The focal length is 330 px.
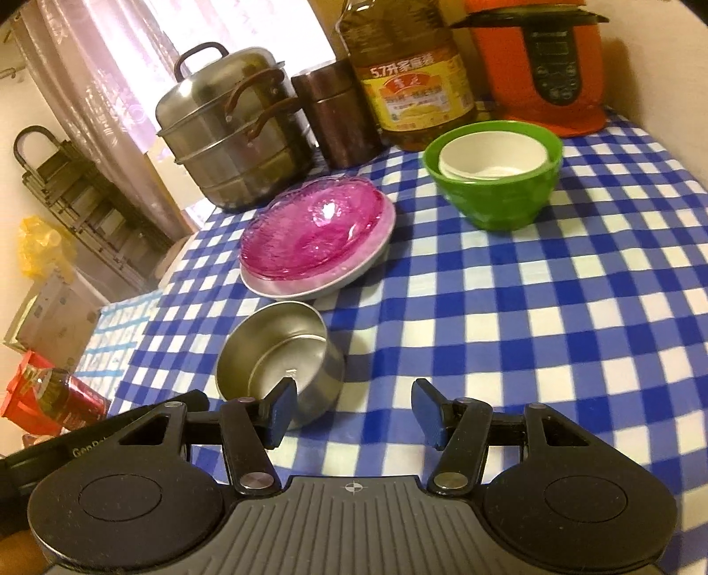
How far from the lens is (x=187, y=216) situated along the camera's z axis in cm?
149.7

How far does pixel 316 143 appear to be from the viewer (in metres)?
0.605

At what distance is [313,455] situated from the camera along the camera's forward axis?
0.813 feet

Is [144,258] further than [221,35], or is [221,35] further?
[144,258]

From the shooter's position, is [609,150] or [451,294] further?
[609,150]

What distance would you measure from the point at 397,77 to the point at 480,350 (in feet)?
1.284

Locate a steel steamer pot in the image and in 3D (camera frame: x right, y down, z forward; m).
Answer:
[235,137], at (-0.197, -0.279, 0.473)

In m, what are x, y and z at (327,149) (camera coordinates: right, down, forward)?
(-0.048, -0.284, 0.551)

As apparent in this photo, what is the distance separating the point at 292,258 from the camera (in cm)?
40.5

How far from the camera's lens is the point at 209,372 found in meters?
0.350

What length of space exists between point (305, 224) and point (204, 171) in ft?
0.840

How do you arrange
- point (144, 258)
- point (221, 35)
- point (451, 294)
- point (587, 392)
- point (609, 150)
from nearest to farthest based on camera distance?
point (587, 392) < point (451, 294) < point (609, 150) < point (221, 35) < point (144, 258)

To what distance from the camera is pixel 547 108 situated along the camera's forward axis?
1.159ft

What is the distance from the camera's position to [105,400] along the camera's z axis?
2.479ft

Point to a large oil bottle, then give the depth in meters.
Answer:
(412, 80), 0.387 meters

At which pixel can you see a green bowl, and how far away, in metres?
[500, 195], 0.261 metres

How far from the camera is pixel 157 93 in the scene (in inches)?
48.21

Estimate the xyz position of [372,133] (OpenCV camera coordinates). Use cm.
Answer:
(3.4, -30.7, 53.3)

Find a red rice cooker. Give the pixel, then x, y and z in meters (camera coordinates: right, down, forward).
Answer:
[544,75], at (0.259, -0.312, 0.310)

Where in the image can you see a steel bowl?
[283, 354]

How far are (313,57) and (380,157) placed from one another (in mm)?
1043

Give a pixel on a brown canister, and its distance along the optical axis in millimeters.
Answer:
(336, 120), 499 millimeters

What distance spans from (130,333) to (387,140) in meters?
1.141
